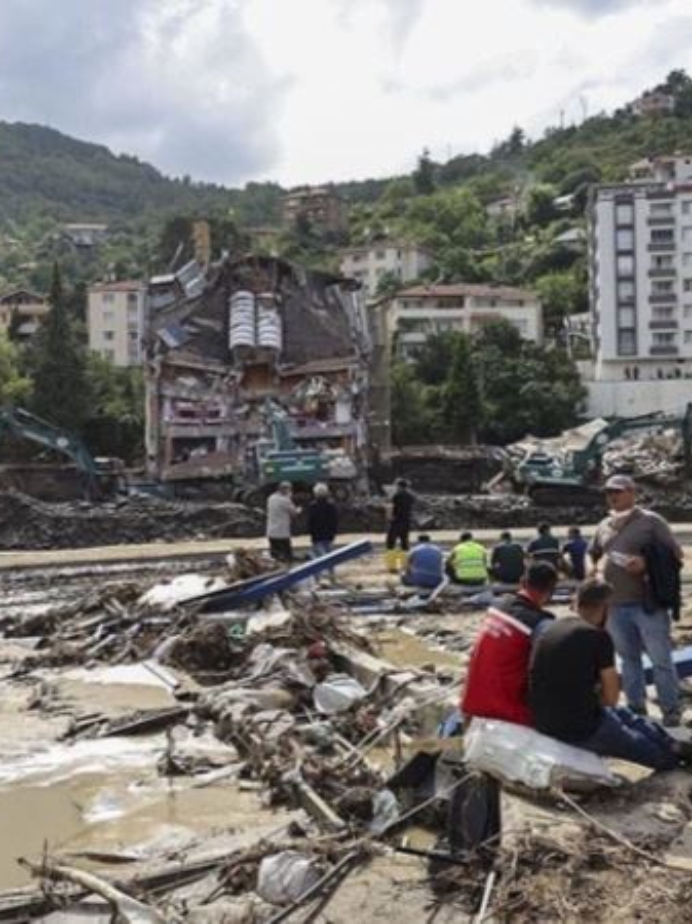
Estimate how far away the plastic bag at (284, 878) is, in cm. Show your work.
Edge pixels: (256, 875), (321, 875)
Actual size ≈ 31.6 cm
Size in the image = 321 - 256 = 65 px
Focal length ≈ 1040 px
Depth = focal length × actual size / size in the image = 1040 × 31.6 / 65 = 505.6 cm
